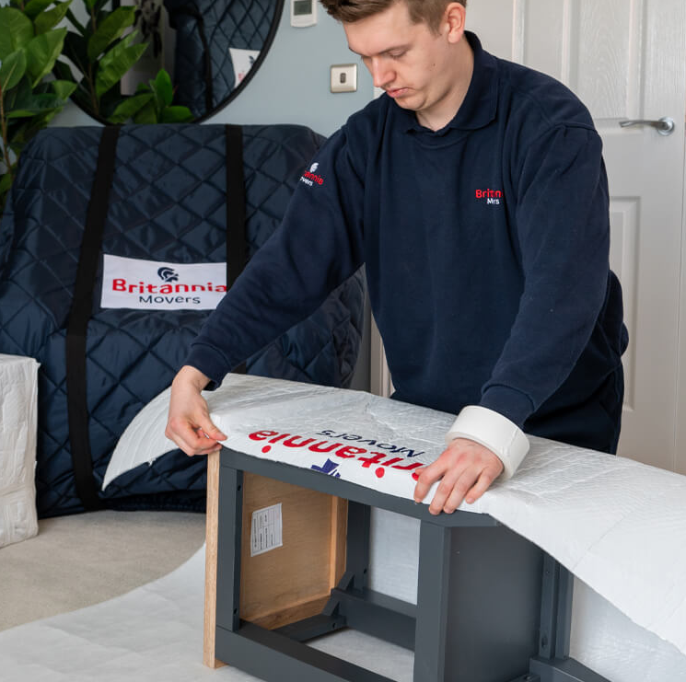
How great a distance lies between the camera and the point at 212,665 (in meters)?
1.58

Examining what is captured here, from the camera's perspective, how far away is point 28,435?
2218 mm

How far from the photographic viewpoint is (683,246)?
2.77 m

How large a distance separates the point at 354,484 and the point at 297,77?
215 cm

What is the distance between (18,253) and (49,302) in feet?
0.68

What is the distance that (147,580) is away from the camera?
2023 mm

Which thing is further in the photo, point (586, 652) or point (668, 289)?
point (668, 289)

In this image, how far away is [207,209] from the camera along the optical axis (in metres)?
2.67

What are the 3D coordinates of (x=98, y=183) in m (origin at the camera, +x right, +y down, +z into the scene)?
(-0.63, -0.40, 2.69)

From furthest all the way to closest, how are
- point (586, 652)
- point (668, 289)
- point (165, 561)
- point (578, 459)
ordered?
1. point (668, 289)
2. point (165, 561)
3. point (586, 652)
4. point (578, 459)

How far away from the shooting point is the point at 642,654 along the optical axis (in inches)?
61.0

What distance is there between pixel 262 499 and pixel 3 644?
0.48 meters

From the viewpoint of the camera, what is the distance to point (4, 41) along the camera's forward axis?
3030 millimetres

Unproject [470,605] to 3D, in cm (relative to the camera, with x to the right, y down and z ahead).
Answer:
(16, 34, 136)

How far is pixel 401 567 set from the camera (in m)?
1.71

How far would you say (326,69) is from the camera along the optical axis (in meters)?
3.17

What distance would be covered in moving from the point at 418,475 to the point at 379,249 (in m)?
0.45

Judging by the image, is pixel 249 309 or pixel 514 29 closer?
pixel 249 309

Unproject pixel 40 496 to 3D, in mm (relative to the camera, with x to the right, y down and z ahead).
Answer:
(-687, 353, 2391)

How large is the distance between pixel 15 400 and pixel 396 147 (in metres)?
1.08

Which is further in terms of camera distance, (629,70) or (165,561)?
(629,70)

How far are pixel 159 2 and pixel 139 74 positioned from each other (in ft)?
0.78

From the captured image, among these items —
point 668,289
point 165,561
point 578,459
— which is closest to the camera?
point 578,459
